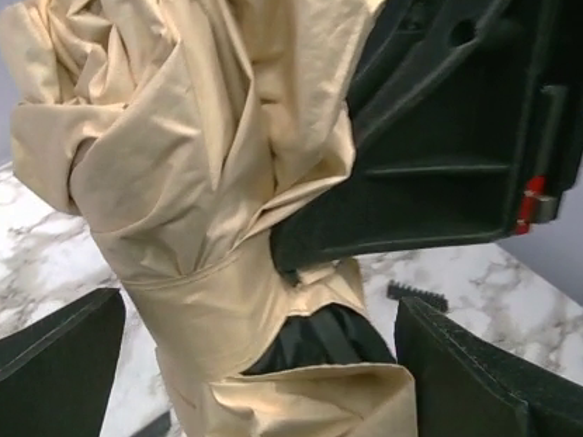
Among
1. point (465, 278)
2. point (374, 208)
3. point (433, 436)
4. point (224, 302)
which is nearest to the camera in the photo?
point (433, 436)

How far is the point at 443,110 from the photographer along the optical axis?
0.543ft

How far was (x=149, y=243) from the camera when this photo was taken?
12.4cm

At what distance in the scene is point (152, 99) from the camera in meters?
0.107

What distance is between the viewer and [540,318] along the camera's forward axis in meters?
0.710

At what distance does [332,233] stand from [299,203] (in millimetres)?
22

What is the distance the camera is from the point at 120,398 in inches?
20.25

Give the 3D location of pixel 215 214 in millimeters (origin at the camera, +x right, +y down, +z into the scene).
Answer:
(-17, -1, 123)

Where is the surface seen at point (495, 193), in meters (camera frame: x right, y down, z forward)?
(0.063, -0.008, 0.173)

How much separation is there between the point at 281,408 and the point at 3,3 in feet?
1.865

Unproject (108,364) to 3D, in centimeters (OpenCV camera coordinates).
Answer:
(-4.6, 3.7, 13.6)

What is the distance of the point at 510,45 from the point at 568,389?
110 mm

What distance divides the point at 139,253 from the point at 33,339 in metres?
0.031

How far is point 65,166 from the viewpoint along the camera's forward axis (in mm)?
119

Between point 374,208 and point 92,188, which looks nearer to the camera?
point 92,188

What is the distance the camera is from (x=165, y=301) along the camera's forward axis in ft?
0.433

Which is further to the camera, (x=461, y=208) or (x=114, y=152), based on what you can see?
(x=461, y=208)

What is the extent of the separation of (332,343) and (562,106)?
0.100 meters

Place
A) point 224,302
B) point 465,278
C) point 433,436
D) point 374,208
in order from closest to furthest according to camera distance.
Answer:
point 433,436
point 224,302
point 374,208
point 465,278

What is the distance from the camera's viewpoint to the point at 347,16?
112 mm

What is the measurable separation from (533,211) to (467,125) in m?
0.035

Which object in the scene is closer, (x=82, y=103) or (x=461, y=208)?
(x=82, y=103)

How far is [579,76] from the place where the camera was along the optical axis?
0.165 m
